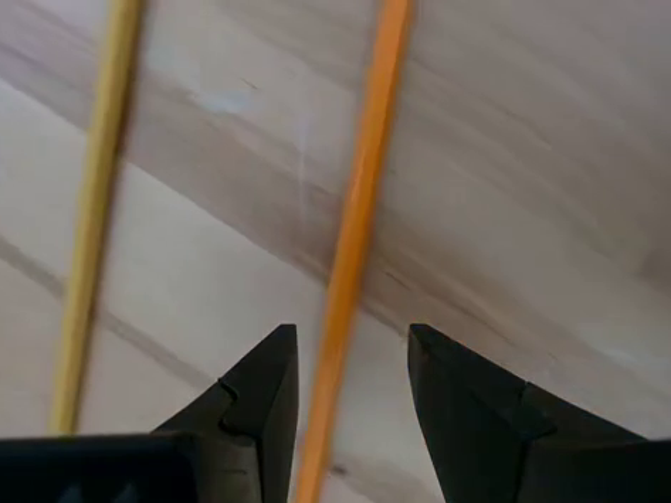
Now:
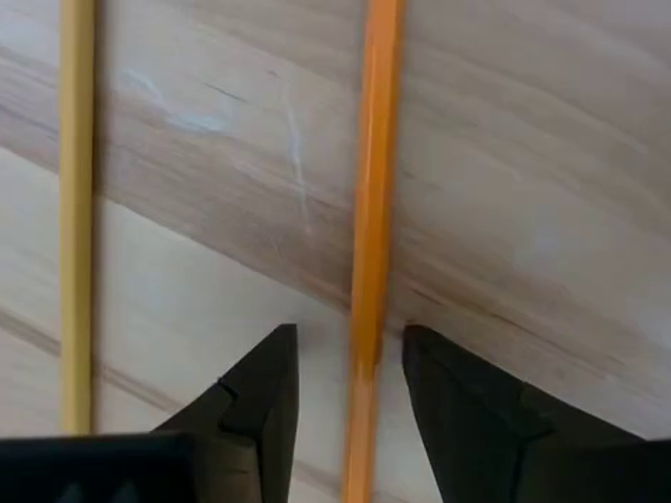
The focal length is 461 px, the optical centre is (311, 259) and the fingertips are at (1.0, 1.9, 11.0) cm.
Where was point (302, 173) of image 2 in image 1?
[304, 160]
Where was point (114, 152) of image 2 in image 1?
[141, 121]
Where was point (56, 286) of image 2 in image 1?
[70, 235]
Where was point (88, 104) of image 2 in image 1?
[123, 75]
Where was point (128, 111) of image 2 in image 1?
[159, 87]
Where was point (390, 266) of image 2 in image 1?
[368, 251]
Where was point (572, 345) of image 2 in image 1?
[516, 338]
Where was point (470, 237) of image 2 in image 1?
[438, 234]
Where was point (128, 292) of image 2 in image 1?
[135, 247]
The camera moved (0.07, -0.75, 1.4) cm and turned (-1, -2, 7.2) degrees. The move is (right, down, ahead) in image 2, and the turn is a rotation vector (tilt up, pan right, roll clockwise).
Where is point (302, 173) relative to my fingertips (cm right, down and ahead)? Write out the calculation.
Same point in image 1: (304, 160)
Lens distortion: small
Corrected for the turn = (304, 160) rotated by (1, 2, -7.2) degrees = (307, 152)
Shift in y = 152 - 173 = -21 px
Pixels from centre = 152 - 259 = -107 px
Depth = (focal length * move down - pixels from centre * move ahead) / shift = (461 * (-0.75) - (-107) * 1.4) / (-21) = (-345.75 - (-149.8)) / (-21) = -195.95 / (-21) = 9.3 cm
Right of the camera = (x - centre x) * depth / focal length = (302 - 311) * 9.3 / 461 = -0.2 cm
Down from the camera = (y - centre y) * depth / focal length = (173 - 259) * 9.3 / 461 = -1.7 cm
Offset = (right, down, depth) - fingertips = (-0.2, -1.7, 9.3) - (1.0, 1.9, 11.0) = (-1.2, -3.6, -1.7) cm
Between the fingers? no
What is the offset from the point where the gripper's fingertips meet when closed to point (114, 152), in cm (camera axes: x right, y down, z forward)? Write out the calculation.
Same point in image 1: (141, 121)
Lens distortion: small
Corrected for the turn = (141, 121) rotated by (1, 2, -7.2) degrees = (142, 135)
Shift in x = 142 - 114 = 28 px
Pixels from centre = 142 - 311 = -169 px
Depth = (focal length * move right - pixels from centre * move ahead) / shift = (461 * 0.07 - (-169) * 1.4) / 28 = (32.27 - (-236.6)) / 28 = 268.87 / 28 = 9.6 cm
Right of the camera = (x - centre x) * depth / focal length = (114 - 311) * 9.6 / 461 = -4.1 cm
Down from the camera = (y - centre y) * depth / focal length = (152 - 259) * 9.6 / 461 = -2.2 cm
Offset = (right, down, depth) - fingertips = (-4.1, -2.2, 9.6) - (1.0, 1.9, 11.0) = (-5.1, -4.1, -1.4) cm
Between the fingers? no
